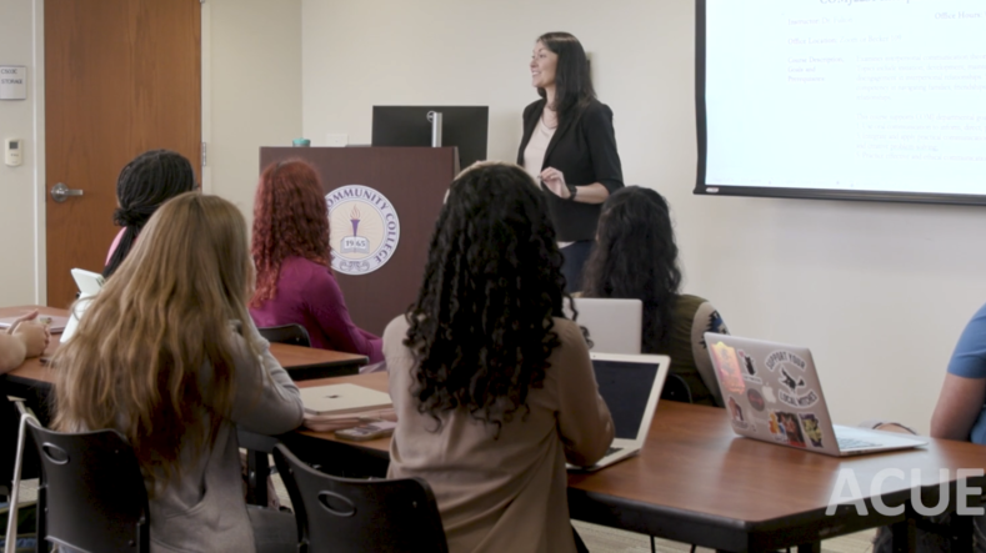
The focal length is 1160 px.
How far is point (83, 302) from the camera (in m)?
3.051
